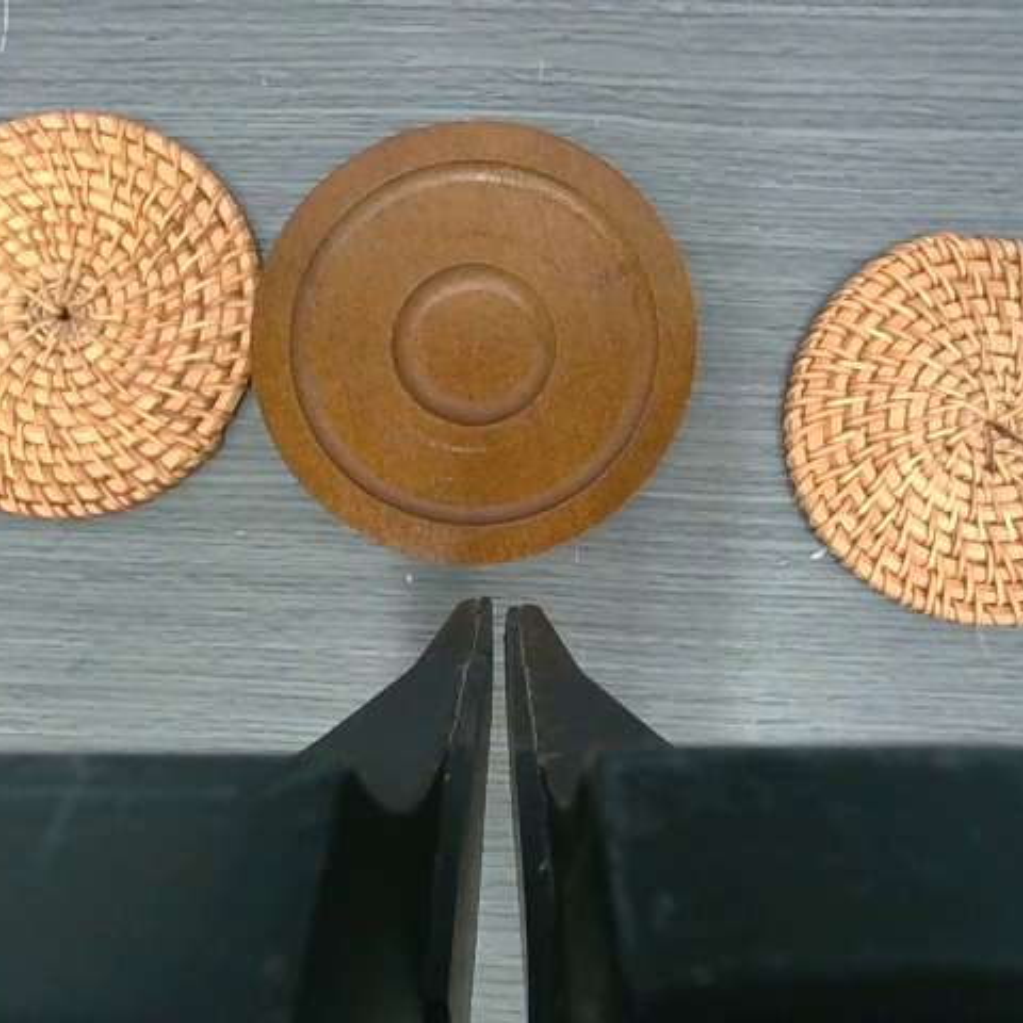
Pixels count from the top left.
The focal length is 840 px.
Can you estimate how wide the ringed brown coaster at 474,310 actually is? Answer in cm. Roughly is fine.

About 11 cm

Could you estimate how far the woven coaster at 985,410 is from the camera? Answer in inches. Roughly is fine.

About 8 in

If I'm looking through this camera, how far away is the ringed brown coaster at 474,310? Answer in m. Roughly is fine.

About 0.21 m

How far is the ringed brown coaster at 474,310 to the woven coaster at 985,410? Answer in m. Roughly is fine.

About 0.13 m

